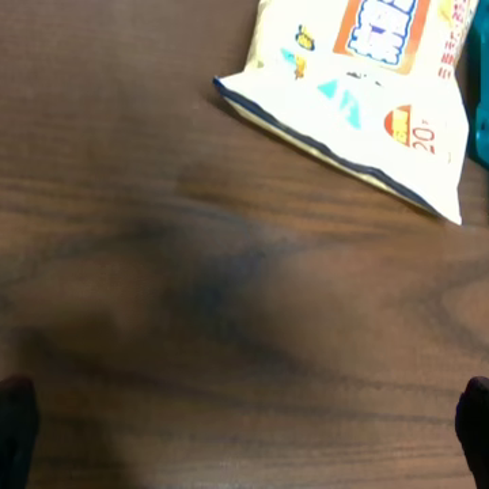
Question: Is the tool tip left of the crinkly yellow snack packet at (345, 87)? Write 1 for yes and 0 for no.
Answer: 1

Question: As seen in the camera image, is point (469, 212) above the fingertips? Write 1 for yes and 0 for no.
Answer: 1

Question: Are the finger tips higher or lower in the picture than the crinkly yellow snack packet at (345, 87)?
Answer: lower

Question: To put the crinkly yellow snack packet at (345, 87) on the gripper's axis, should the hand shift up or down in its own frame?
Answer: up

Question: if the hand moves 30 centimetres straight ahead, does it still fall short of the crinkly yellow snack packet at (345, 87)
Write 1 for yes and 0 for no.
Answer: 0

